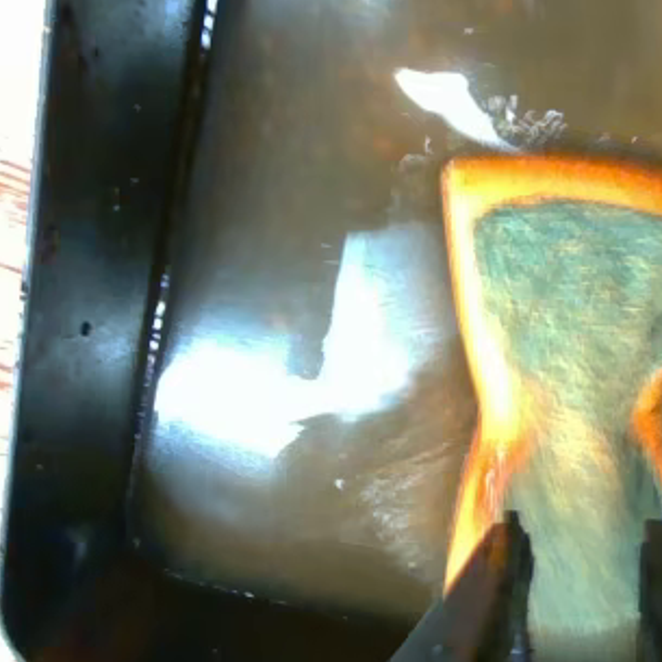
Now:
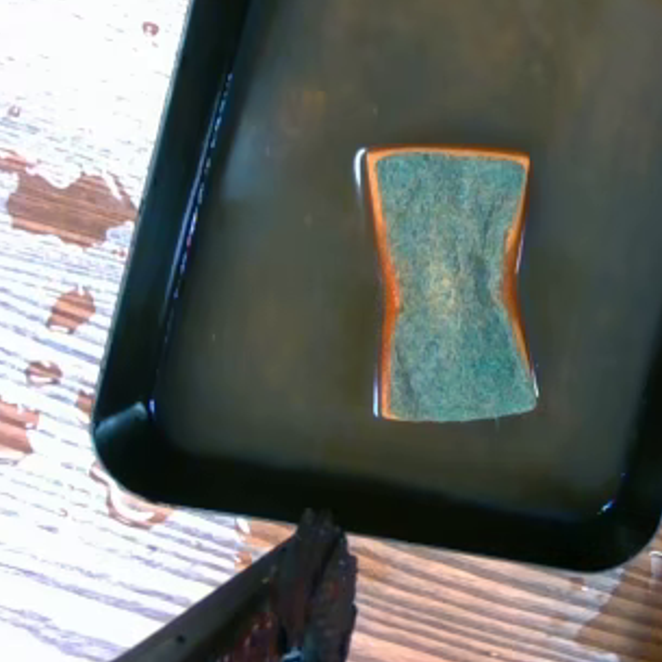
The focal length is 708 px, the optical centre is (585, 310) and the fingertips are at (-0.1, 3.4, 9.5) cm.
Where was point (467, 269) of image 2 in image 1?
[621, 427]
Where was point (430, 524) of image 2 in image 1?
out of view
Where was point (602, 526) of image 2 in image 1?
out of view
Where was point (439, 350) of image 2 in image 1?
[560, 539]
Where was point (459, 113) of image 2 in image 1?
[641, 101]
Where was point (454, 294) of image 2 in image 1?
[596, 465]
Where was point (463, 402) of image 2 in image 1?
[592, 608]
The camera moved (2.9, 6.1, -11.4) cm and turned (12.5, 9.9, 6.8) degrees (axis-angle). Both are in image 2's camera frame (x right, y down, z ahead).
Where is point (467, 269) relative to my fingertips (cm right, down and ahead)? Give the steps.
Match in image 1: (621, 427)
Lens distortion: small
Corrected for the turn = (621, 427) rotated by (-12.5, -9.9, -6.8) degrees = (521, 597)
Parallax in y = 597 - 269 = 328 px
Pixels from centre = 597 - 310 = 287 px
Depth = (focal length * move down - pixels from centre * move ahead) / parallax = (708 * 6.1 - 287 * (-11.4)) / 328 = (4318.8 - (-3271.8)) / 328 = 7590.6 / 328 = 23.1 cm
Right of the camera = (x - centre x) * depth / focal length = (467 - 585) * 23.1 / 708 = -3.9 cm
Down from the camera = (y - centre y) * depth / focal length = (269 - 310) * 23.1 / 708 = -1.3 cm
Offset = (right, down, depth) - fingertips = (-3.9, -1.3, 23.1) - (-0.1, 3.4, 9.5) = (-3.8, -4.7, 13.6) cm
Is that point where the fingertips would close? no
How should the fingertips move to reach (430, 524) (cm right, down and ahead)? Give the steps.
Match in image 1: out of view, so can't triangulate
Depth by eye ≈ 25.7 cm
Right of the camera = (x - centre x) * depth / focal length = (430 - 585) * 25.7 / 708 = -5.6 cm
Down from the camera = (y - centre y) * depth / focal length = (524 - 310) * 25.7 / 708 = 7.8 cm
Offset = (right, down, depth) - fingertips = (-5.6, 7.8, 25.7) - (-0.1, 3.4, 9.5) = (-5.5, 4.4, 16.2) cm
Is that point where the fingertips would close? no
